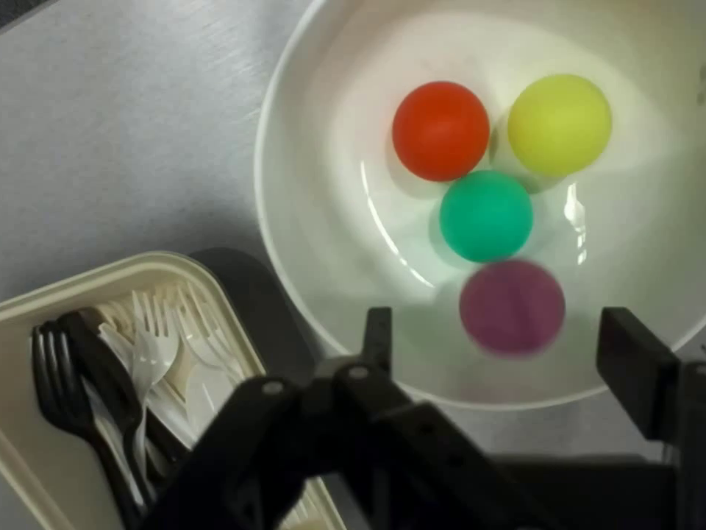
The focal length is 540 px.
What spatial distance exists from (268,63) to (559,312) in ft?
0.559

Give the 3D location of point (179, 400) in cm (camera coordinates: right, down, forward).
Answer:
(-9.7, 7.6, 31.1)

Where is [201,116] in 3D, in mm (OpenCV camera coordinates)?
(-71, -70, 262)

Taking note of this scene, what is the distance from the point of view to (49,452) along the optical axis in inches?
11.92

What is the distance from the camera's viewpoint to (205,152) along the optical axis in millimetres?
268

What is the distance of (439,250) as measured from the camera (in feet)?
0.828

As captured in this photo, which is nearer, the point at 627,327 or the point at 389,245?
the point at 627,327

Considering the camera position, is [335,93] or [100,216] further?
[100,216]

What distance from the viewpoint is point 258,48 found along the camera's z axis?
0.248m

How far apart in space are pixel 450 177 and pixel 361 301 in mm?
64

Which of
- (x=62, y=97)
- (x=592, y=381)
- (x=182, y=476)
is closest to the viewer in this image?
(x=182, y=476)

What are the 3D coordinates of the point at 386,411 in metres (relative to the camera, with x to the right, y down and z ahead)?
(0.006, 0.028, 0.101)

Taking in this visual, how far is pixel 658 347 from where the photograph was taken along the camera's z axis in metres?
0.130

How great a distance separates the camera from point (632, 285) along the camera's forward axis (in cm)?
22.0

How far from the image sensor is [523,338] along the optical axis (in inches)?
8.81

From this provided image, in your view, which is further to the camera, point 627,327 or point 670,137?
point 670,137

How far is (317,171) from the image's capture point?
22.4cm

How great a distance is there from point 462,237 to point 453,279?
36 millimetres

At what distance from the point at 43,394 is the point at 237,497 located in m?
0.261

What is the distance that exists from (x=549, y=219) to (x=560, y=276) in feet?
0.088

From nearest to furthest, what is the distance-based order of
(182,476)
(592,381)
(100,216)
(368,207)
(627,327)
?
1. (182,476)
2. (627,327)
3. (592,381)
4. (368,207)
5. (100,216)

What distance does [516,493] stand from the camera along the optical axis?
76mm

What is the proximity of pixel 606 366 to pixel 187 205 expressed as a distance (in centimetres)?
21.0
